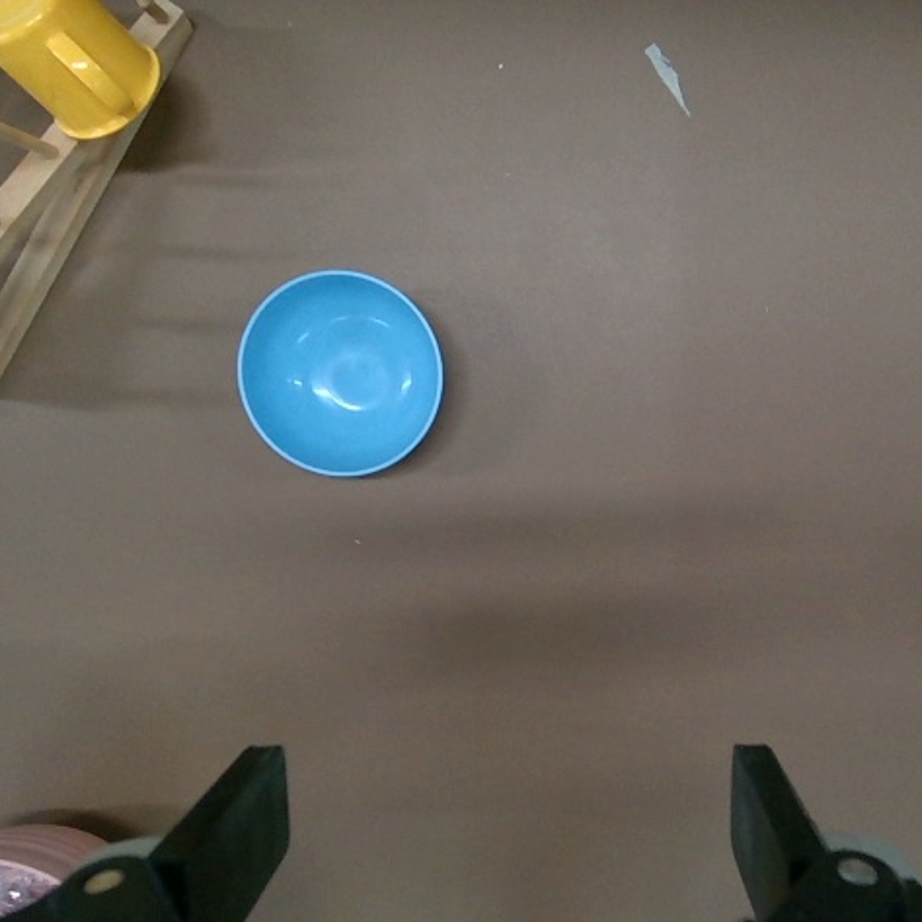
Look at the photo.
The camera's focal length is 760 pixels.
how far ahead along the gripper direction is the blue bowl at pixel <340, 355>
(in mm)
382 mm.
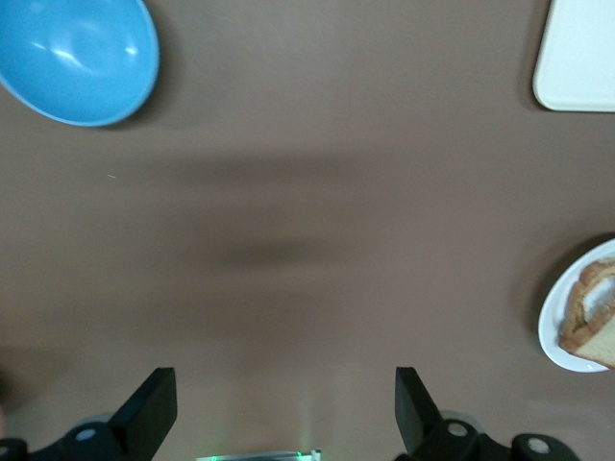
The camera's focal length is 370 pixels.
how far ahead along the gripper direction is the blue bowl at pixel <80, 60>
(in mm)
198 mm.
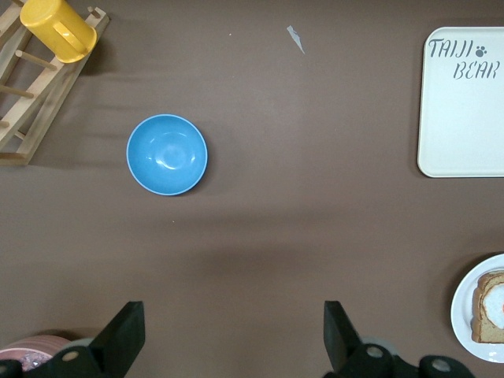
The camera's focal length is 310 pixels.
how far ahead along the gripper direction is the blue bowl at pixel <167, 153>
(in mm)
395 mm.
